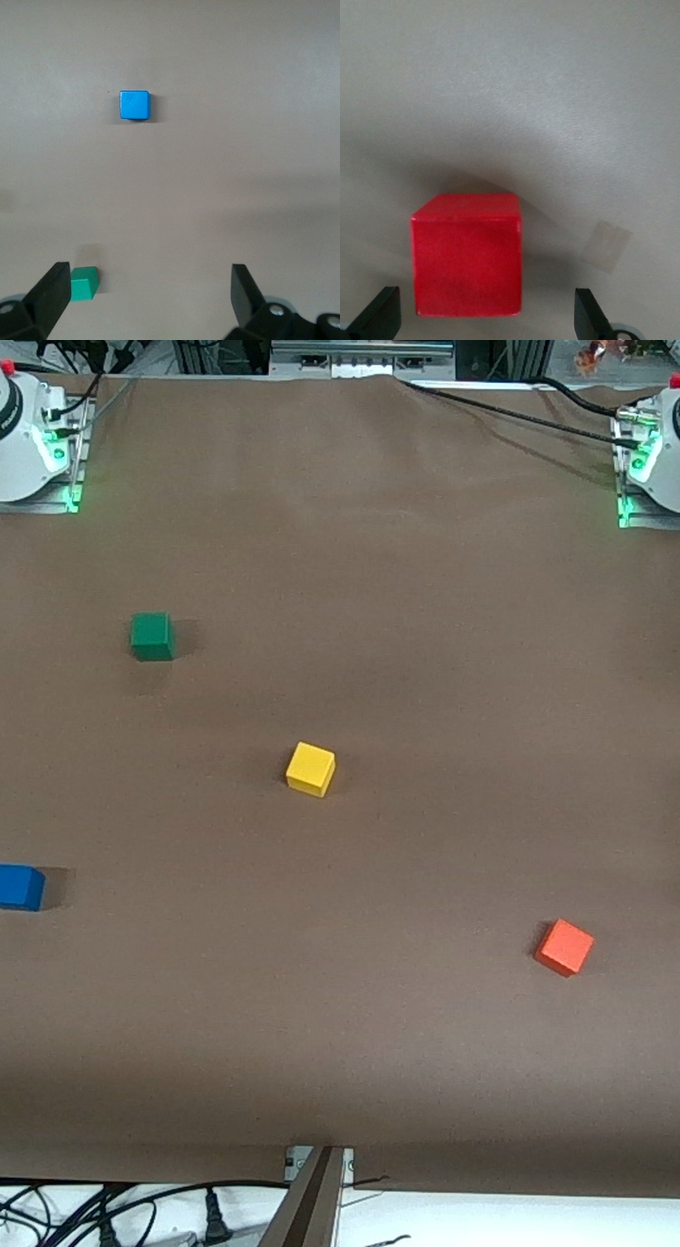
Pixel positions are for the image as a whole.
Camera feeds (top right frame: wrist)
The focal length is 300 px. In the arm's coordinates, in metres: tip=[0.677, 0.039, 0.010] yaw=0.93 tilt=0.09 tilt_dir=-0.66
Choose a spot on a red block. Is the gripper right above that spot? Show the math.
Red block: pixel (467, 253)
Going straight down, the gripper lands at: (490, 277)
Gap right in the image ≈ -0.006 m
Gap up in the image ≈ 0.036 m
Image right, in the arm's axes = (cos(yaw), sin(yaw)) = (cos(0.93), sin(0.93)) = (0.598, 0.802)
Image up, in the arm's axes = (-sin(yaw), cos(yaw)) = (-0.802, 0.598)
Move = gap right × image right + gap up × image up = -0.006 × (0.598, 0.802) + 0.036 × (-0.802, 0.598) = (-0.032, 0.017) m
Goal = tip + move = (0.677, 0.039) + (-0.032, 0.017) = (0.645, 0.056) m
Distance to move = √((-0.032)² + 0.017²) = 0.036 m
Lined up (within 0.02 m)? 0.036 ≥ 0.02, so no
